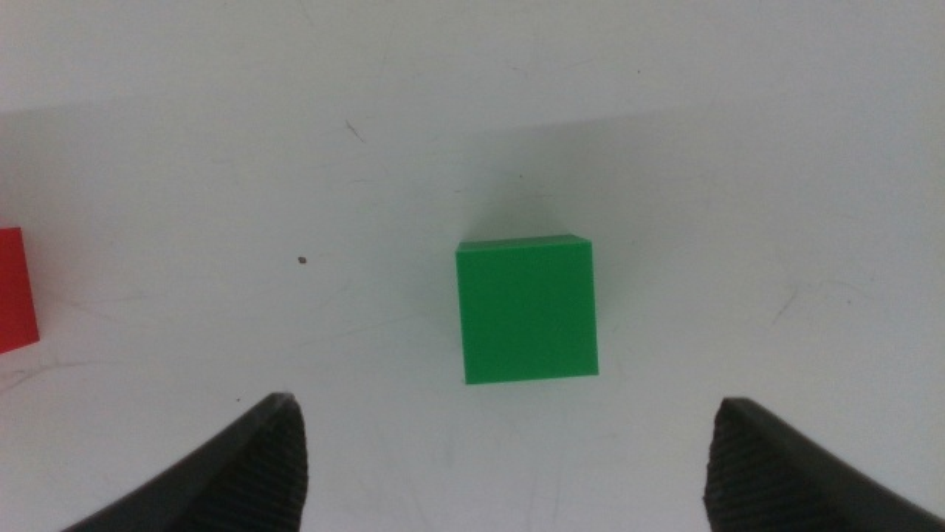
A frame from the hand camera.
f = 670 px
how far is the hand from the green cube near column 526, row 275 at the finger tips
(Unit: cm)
12.6 centimetres.

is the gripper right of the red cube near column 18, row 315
Yes.

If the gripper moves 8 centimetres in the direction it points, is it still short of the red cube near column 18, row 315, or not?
Yes.

